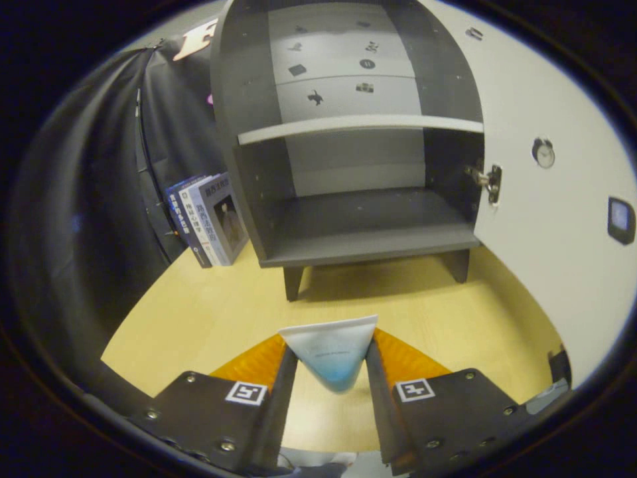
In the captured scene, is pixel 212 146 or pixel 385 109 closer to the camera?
pixel 385 109

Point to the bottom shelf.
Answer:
(367, 230)

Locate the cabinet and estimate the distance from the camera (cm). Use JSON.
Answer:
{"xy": [359, 132], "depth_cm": 23.2}

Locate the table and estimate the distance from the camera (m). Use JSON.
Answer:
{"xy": [200, 311], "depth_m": 0.233}

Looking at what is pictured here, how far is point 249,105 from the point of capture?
0.142 meters

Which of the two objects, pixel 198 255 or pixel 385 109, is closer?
pixel 385 109

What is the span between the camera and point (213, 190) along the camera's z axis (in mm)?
256

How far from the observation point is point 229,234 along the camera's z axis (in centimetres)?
30.2

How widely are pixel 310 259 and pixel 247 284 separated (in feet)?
0.456

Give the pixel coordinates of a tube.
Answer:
(330,351)

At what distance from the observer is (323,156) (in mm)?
255

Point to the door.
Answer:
(553,200)

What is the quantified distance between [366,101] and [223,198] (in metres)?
0.237

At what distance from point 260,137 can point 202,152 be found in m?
0.285

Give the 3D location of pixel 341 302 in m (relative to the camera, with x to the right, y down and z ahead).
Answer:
(0.024, 0.078, 0.223)

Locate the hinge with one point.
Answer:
(489, 180)

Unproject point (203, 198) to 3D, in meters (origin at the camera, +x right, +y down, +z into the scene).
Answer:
(-0.141, -0.057, 0.236)

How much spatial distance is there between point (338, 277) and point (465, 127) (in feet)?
0.737

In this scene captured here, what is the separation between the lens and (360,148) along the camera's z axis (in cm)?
24.6

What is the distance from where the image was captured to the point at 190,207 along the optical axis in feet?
0.790

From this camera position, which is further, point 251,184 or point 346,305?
point 346,305

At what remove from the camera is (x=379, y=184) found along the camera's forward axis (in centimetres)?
27.4

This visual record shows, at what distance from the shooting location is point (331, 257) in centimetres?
16.9
